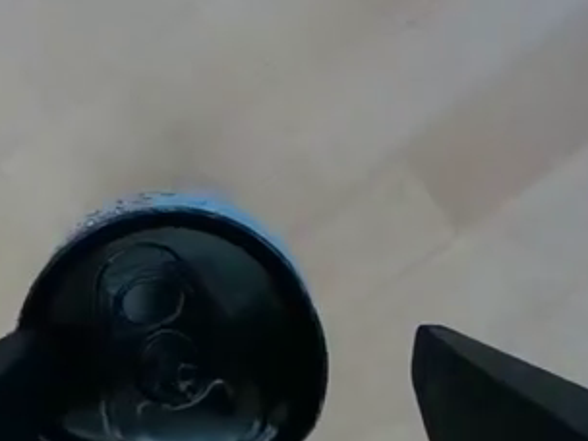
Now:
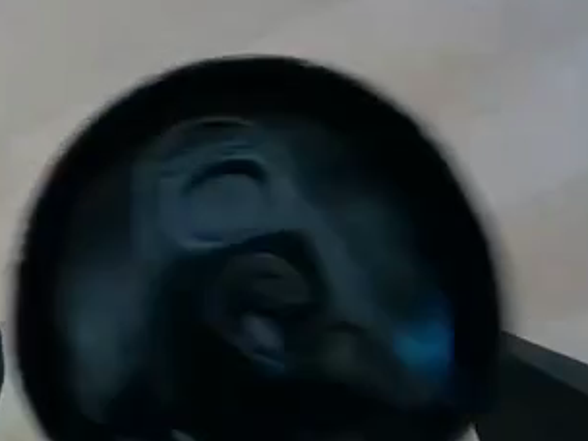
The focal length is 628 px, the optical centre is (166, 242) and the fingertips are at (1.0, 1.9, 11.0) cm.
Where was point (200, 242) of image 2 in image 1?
[129, 327]
